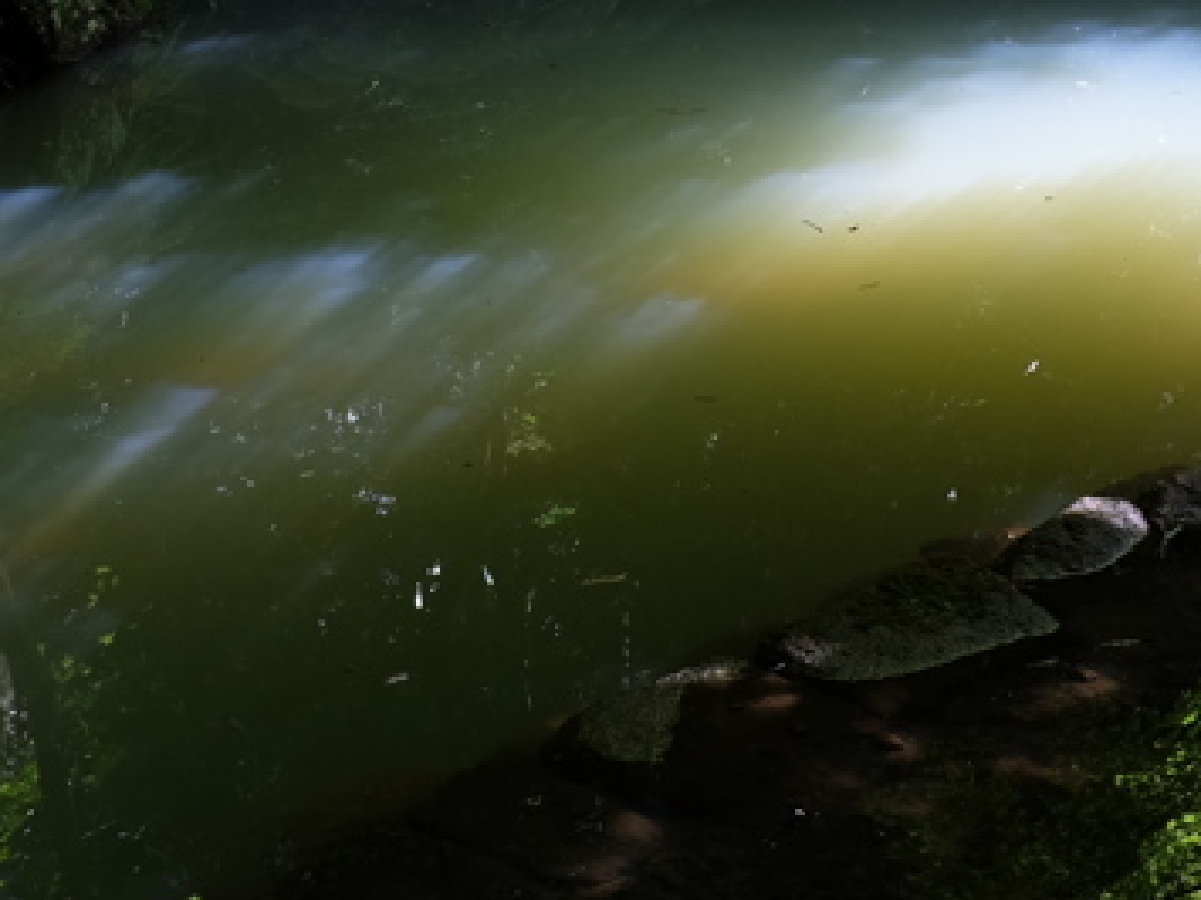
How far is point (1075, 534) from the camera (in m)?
4.94
